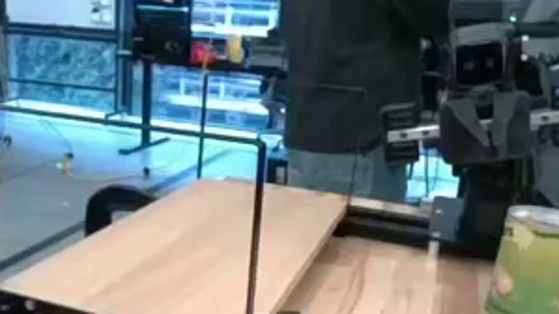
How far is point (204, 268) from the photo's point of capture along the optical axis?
0.50 metres

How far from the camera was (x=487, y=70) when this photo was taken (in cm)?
57.1

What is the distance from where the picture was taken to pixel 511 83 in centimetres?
56.6

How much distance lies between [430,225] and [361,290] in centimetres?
19.3

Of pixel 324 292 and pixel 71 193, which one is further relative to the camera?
pixel 71 193

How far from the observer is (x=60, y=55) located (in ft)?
14.05

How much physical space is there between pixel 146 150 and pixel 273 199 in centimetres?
340.7

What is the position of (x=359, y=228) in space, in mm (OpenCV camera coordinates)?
(99, 91, 769)

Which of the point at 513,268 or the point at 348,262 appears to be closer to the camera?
the point at 513,268

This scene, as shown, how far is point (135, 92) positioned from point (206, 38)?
0.64m

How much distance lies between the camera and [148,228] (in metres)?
0.58

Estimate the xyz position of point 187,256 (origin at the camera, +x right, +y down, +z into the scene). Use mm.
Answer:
(-81, 88, 522)

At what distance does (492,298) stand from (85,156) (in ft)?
12.37

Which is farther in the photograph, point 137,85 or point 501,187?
point 137,85

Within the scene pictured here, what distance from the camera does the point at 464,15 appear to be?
61.4 centimetres

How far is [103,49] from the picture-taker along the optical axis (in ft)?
13.86

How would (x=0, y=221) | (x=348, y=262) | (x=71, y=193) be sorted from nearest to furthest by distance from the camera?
(x=348, y=262)
(x=0, y=221)
(x=71, y=193)

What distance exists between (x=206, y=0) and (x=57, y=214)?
5.729 ft

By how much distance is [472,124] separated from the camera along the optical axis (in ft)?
1.80

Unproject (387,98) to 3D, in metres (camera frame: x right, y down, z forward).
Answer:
(0.216, -0.115, 1.285)

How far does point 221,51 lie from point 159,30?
438 millimetres

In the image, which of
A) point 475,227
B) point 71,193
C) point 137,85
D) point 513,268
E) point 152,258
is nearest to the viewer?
point 152,258

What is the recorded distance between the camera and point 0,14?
4.20 m
